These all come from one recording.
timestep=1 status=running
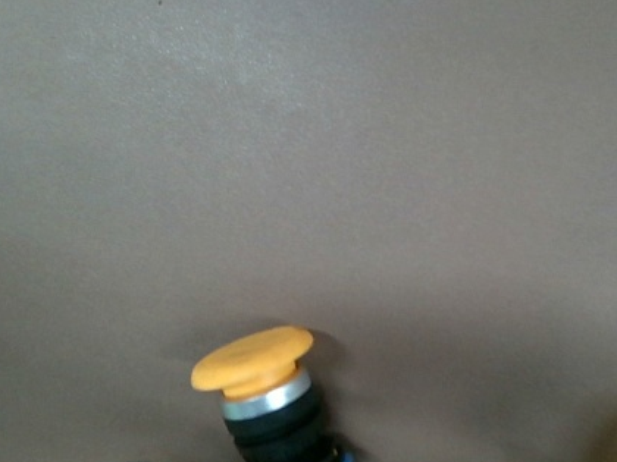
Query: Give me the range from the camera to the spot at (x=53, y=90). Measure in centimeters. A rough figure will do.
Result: 20
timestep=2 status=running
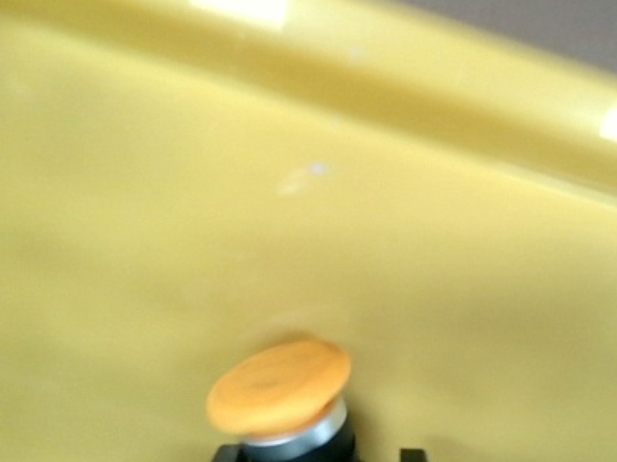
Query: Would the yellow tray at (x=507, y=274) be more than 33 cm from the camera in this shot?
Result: No
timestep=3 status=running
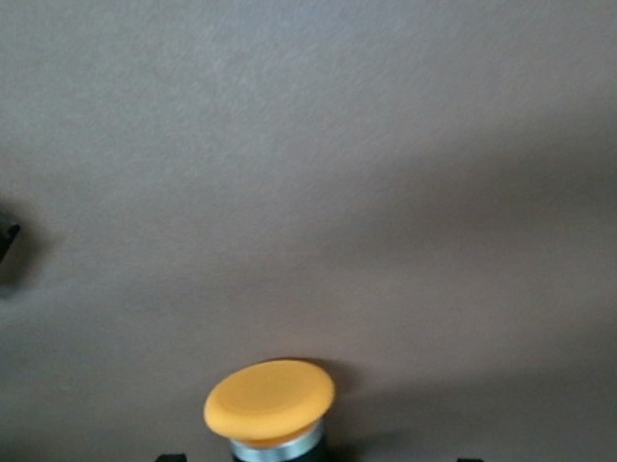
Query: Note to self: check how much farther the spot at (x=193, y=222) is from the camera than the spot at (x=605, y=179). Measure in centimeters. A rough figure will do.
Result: 3
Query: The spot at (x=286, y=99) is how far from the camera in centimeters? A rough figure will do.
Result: 17
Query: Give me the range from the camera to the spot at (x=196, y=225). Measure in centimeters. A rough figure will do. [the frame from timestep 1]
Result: 20
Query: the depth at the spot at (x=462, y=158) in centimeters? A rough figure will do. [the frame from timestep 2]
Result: 15
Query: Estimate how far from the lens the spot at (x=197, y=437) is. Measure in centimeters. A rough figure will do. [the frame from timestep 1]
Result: 20
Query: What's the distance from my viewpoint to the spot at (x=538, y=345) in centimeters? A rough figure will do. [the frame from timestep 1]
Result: 18
